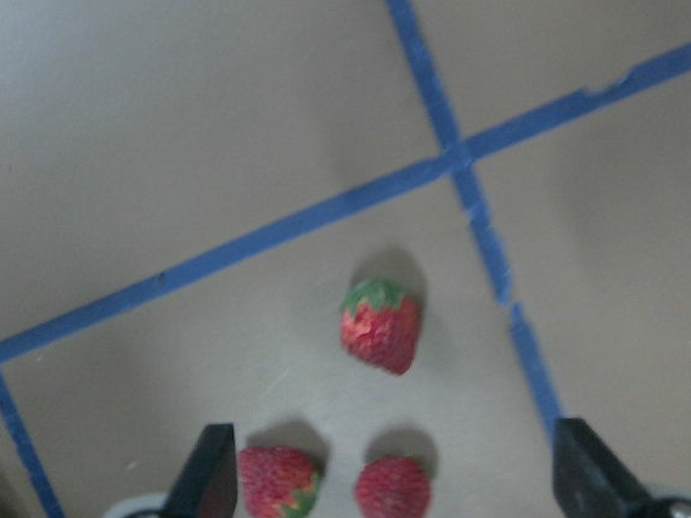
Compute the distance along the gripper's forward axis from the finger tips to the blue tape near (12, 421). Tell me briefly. Approx. 10.3 cm.
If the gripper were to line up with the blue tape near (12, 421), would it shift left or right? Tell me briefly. Left!
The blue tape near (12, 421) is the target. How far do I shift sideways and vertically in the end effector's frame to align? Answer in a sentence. It's 17.4 cm to the left and 4.3 cm down.
